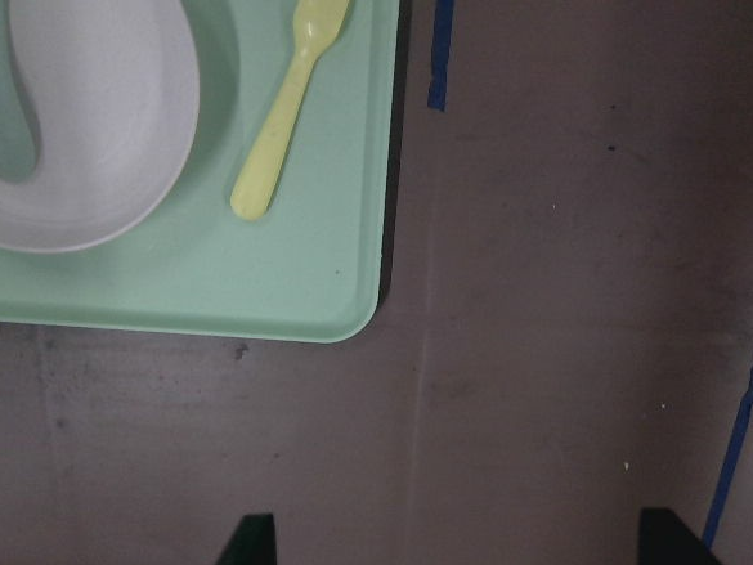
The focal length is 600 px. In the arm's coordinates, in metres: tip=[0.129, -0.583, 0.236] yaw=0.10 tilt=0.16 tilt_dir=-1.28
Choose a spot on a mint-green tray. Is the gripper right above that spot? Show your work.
Mint-green tray: at (294, 276)
Where the gripper would land: (418, 306)
Gap right in the image ≈ -0.079 m
Gap up in the image ≈ 0.023 m
Image right, in the arm's axes = (cos(yaw), sin(yaw)) = (cos(0.10), sin(0.10)) = (0.995, 0.100)
Image up, in the arm's axes = (-sin(yaw), cos(yaw)) = (-0.100, 0.995)
Move = gap right × image right + gap up × image up = -0.079 × (0.995, 0.100) + 0.023 × (-0.100, 0.995) = (-0.081, 0.015) m
Goal = tip + move = (0.129, -0.583) + (-0.081, 0.015) = (0.048, -0.568) m
Length of the move = √((-0.081)² + 0.015²) = 0.082 m
Lined up (within 0.02 m)? 0.082 ≥ 0.02, so no
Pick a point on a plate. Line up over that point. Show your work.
Plate: at (107, 70)
Where the gripper would land: (418, 306)
Gap right in the image ≈ -0.173 m
Gap up in the image ≈ 0.146 m
Image right, in the arm's axes = (cos(yaw), sin(yaw)) = (cos(0.10), sin(0.10)) = (0.995, 0.100)
Image up, in the arm's axes = (-sin(yaw), cos(yaw)) = (-0.100, 0.995)
Move = gap right × image right + gap up × image up = -0.173 × (0.995, 0.100) + 0.146 × (-0.100, 0.995) = (-0.187, 0.128) m
Goal = tip + move = (0.129, -0.583) + (-0.187, 0.128) = (-0.058, -0.455) m
Length of the move = √((-0.187)² + 0.128²) = 0.227 m
Already lined up (within 0.02 m)? 0.227 ≥ 0.02, so no
